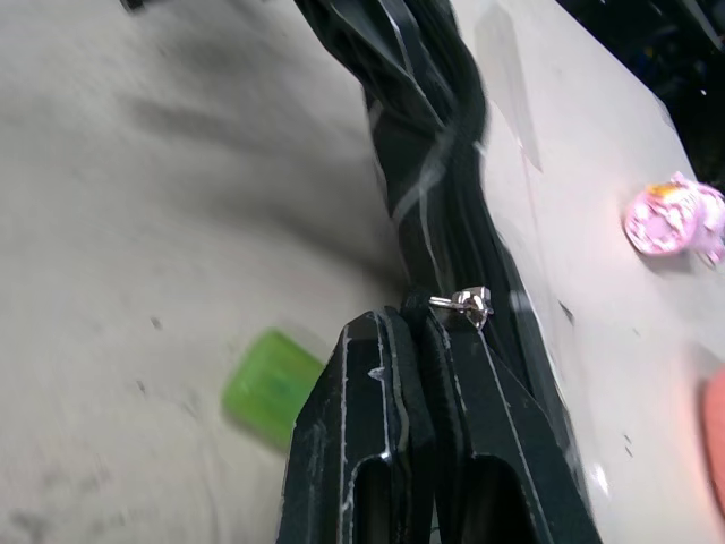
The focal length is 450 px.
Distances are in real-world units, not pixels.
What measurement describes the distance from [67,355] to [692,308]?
460 mm

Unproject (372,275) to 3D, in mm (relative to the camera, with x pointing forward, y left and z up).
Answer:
(183, -6, 0)

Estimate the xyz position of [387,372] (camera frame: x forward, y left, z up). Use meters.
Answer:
(0.070, -0.005, -0.015)

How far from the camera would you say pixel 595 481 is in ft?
0.705

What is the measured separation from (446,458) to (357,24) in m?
0.103

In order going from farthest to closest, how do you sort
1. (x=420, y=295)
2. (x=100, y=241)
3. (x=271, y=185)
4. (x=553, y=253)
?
(x=553, y=253)
(x=271, y=185)
(x=100, y=241)
(x=420, y=295)

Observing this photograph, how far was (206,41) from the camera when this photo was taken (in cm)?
18.5

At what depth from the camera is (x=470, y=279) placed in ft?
0.356

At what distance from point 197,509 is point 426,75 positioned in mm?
128

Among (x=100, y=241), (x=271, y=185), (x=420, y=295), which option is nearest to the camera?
(x=420, y=295)

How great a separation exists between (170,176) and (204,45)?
7.1 centimetres

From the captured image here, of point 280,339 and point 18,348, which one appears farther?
point 280,339

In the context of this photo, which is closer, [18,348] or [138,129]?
[18,348]

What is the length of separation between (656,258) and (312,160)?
13.49 inches

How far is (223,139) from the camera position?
0.554 feet

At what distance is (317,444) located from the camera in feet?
0.199

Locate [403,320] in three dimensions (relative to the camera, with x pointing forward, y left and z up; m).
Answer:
(0.088, -0.009, -0.009)

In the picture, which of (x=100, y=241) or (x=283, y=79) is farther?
(x=283, y=79)

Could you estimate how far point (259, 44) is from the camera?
203 mm

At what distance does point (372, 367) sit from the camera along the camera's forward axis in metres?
0.070

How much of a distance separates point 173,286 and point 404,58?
93mm

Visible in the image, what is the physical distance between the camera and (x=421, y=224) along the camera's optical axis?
0.411ft

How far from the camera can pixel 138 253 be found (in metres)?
0.133
